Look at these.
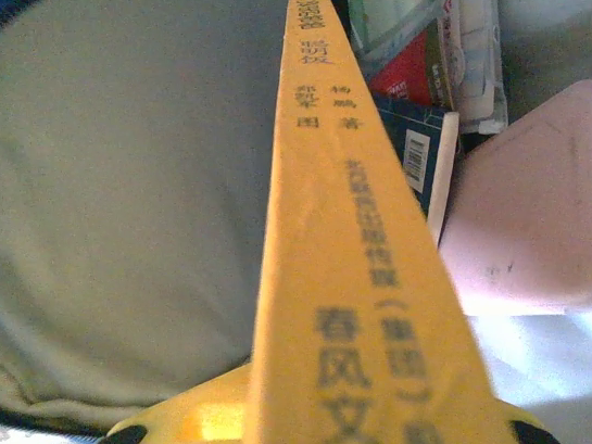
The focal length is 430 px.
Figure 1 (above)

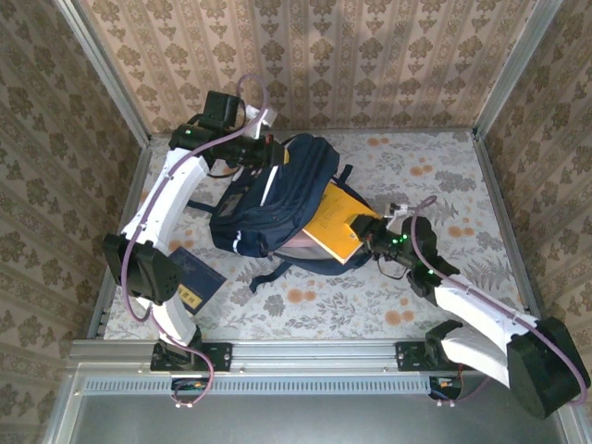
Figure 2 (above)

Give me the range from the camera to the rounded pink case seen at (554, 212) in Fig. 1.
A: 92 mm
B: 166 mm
B

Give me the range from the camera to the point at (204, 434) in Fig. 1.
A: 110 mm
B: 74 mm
B

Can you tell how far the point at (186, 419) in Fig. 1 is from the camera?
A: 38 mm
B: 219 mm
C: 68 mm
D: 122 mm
C

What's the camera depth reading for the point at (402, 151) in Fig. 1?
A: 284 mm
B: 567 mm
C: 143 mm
A

